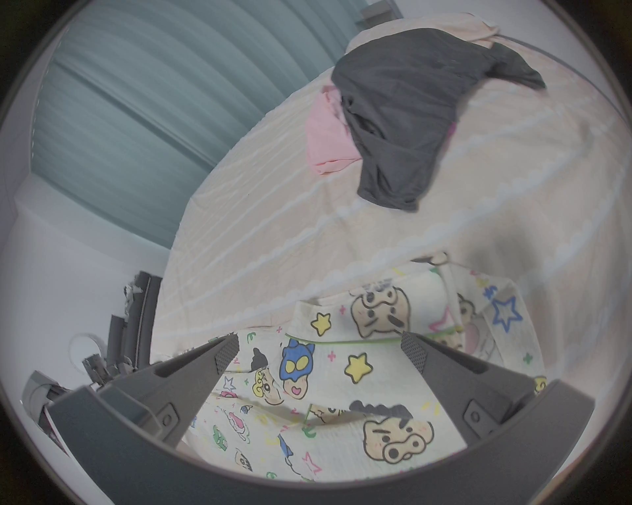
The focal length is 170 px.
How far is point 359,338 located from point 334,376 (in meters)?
0.04

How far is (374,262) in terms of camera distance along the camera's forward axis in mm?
164

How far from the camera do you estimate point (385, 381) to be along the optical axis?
103mm

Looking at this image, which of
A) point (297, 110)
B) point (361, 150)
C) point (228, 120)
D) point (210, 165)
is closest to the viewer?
point (361, 150)

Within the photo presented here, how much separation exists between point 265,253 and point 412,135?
25.6 centimetres

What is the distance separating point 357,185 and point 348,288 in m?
0.14

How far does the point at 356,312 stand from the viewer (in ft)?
0.47

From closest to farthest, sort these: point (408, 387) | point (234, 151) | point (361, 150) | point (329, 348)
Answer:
1. point (408, 387)
2. point (329, 348)
3. point (361, 150)
4. point (234, 151)

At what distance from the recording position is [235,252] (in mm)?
329

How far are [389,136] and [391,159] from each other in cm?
2.6

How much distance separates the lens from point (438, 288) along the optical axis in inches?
4.37

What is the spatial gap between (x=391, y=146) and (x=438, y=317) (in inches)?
6.58

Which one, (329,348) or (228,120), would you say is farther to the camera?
(228,120)

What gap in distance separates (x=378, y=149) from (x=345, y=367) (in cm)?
21.8

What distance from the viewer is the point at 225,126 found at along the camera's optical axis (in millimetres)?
1030

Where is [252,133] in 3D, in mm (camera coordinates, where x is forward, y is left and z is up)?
(762, 330, 637)

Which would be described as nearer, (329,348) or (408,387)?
(408,387)

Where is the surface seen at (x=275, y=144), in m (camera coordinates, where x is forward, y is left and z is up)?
(0.458, 0.118, 0.331)

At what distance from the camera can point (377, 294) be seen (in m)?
0.14

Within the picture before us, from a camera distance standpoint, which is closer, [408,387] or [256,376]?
[408,387]

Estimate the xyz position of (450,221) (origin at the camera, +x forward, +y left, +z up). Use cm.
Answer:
(13.3, -12.7, 3.0)

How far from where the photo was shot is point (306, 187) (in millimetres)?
276

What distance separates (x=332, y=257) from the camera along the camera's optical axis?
19.4cm
